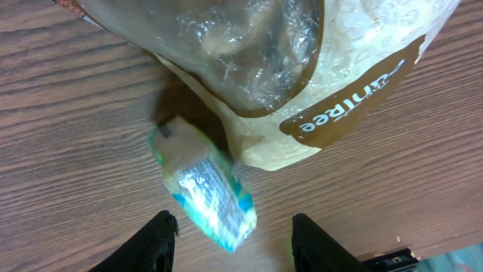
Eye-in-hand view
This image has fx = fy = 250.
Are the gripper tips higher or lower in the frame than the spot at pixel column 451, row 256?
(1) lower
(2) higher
(2)
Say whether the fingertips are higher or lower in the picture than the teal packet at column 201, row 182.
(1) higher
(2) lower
(2)
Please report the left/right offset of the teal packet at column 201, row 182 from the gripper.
Left by 1.8 cm
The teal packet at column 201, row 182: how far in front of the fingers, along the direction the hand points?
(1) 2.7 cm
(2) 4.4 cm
(1)
